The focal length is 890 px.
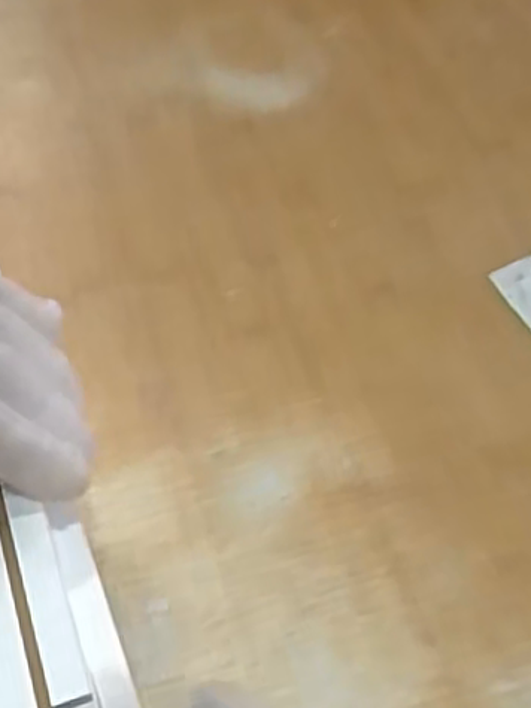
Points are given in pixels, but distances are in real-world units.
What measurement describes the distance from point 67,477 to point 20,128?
0.35 meters

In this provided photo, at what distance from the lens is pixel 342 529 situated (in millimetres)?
463

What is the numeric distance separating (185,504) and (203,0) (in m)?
0.40

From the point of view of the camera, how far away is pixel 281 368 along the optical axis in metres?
0.51

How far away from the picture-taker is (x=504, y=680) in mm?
435

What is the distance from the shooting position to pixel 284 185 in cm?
57.6

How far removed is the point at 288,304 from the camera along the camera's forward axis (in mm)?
532

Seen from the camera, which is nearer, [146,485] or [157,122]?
[146,485]

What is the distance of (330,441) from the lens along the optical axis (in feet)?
1.60

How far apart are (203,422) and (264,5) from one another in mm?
351

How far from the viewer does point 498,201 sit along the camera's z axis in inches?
23.17

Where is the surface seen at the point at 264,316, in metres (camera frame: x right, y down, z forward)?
(-0.001, -0.023, 0.527)

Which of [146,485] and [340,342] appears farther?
[340,342]

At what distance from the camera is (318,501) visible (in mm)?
470

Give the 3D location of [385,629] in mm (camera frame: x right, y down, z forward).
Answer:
(53, 125, 441)

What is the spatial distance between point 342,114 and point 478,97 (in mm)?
99

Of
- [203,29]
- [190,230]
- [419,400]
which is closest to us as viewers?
[419,400]

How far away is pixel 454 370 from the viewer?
51.6 centimetres

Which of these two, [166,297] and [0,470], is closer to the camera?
[0,470]

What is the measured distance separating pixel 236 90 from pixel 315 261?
15.5cm

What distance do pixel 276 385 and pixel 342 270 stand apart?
89mm

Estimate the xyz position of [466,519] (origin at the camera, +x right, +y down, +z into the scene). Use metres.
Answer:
(0.097, 0.080, 0.471)

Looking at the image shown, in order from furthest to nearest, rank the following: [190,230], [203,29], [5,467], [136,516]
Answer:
[203,29], [190,230], [136,516], [5,467]
